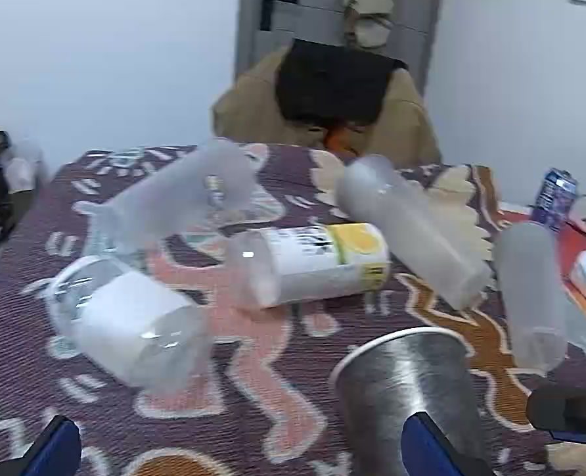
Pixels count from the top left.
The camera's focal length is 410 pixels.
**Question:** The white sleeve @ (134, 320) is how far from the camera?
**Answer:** roughly 0.220 m

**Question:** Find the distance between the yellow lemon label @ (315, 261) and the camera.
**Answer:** roughly 0.314 m

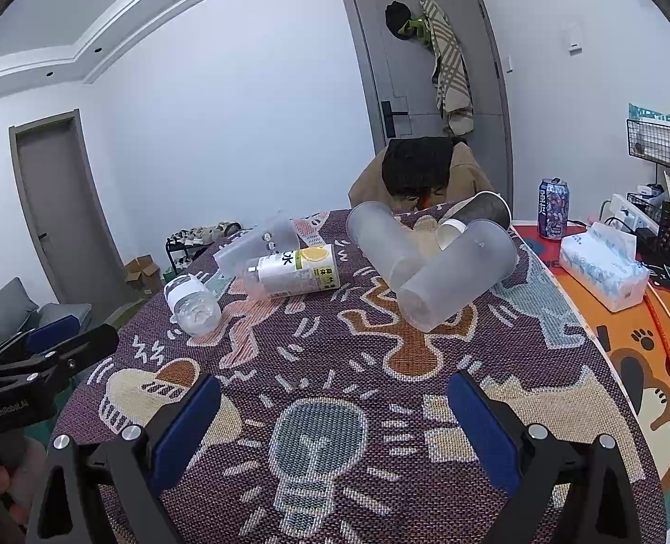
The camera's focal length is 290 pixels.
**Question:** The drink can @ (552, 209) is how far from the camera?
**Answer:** roughly 0.412 m

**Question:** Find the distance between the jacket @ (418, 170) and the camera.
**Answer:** roughly 0.969 m

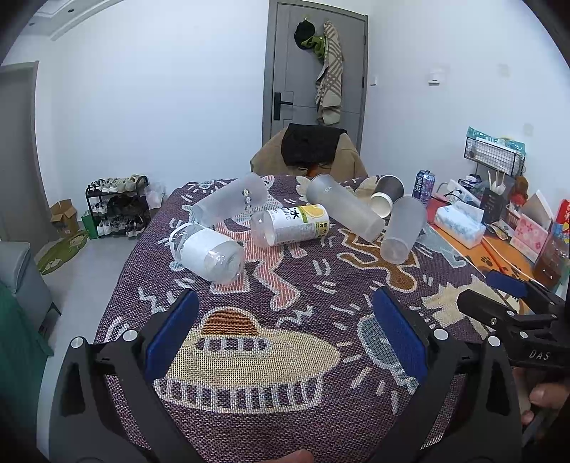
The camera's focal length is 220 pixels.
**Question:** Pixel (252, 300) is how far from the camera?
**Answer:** roughly 0.276 m

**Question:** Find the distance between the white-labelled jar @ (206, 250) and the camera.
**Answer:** roughly 0.271 m

